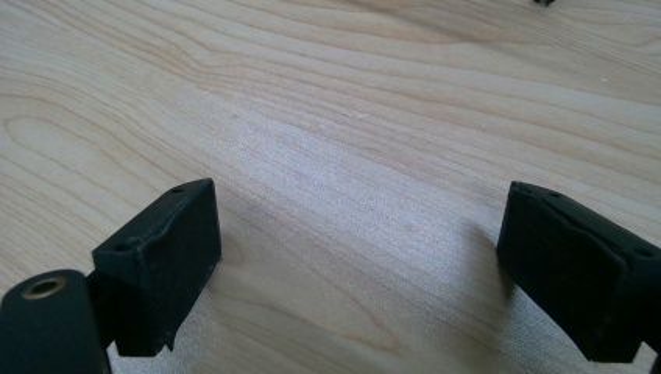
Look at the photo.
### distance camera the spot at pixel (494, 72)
13.2 centimetres

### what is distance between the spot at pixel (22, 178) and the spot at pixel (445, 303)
13.9 centimetres

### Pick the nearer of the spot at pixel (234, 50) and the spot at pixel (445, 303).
the spot at pixel (445, 303)

